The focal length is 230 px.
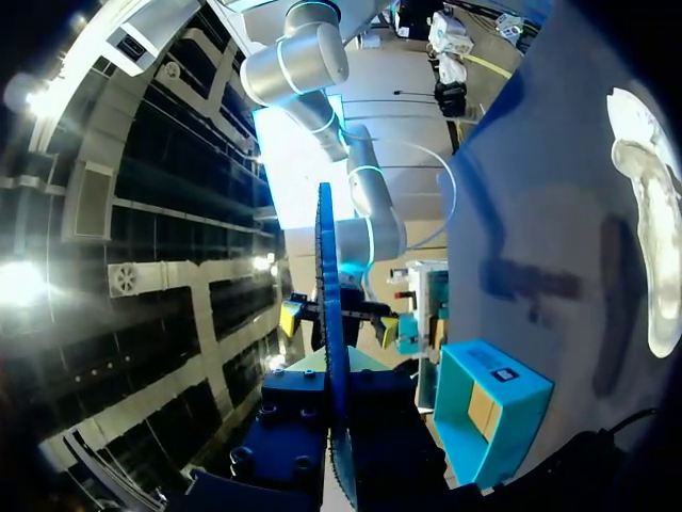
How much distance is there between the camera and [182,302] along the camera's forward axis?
3.130 meters

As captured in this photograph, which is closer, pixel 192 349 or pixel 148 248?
pixel 148 248

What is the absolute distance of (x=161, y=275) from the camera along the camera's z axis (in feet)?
9.034

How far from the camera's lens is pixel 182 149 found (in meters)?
2.972

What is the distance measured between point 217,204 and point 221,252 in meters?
0.979

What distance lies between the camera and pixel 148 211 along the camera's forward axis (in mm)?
2472

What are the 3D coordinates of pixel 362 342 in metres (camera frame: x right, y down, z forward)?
(0.273, 0.932, 2.456)

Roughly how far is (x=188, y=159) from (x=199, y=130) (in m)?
0.700

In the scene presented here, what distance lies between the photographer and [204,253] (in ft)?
12.181

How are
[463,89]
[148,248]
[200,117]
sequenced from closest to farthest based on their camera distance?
1. [463,89]
2. [148,248]
3. [200,117]

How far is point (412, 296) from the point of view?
1861mm

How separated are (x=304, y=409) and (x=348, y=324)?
0.775ft

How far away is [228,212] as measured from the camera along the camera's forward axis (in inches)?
167.39

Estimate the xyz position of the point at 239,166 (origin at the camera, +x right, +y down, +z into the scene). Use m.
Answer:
(-2.306, -2.183, 4.532)

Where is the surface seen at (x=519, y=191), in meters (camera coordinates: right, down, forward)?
(0.408, -0.158, 0.370)

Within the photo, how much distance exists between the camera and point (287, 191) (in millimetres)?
1709

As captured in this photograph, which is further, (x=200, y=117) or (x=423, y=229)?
(x=200, y=117)

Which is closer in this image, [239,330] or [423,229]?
[423,229]

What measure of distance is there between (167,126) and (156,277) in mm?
2615

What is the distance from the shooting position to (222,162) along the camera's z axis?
3993 millimetres

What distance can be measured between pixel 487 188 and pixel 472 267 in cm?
27.4

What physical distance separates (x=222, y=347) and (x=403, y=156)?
14.645 feet

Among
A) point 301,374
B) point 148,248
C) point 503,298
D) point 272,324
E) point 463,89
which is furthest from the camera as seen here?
point 272,324
